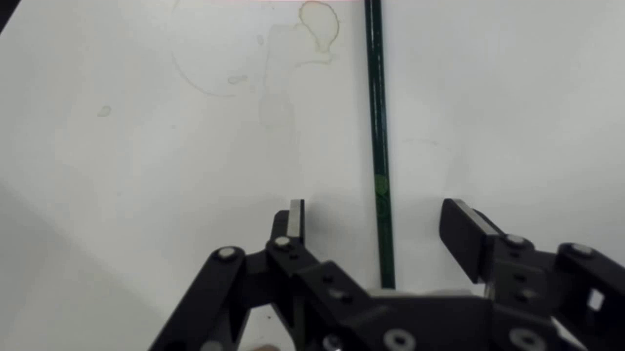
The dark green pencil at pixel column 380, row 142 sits sixteen centimetres from the camera.
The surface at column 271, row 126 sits sixteen centimetres from the camera.
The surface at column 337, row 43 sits fifteen centimetres from the camera.
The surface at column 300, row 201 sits sixteen centimetres from the camera.
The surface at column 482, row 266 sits thirteen centimetres from the camera.
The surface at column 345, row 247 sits seventeen centimetres from the camera.
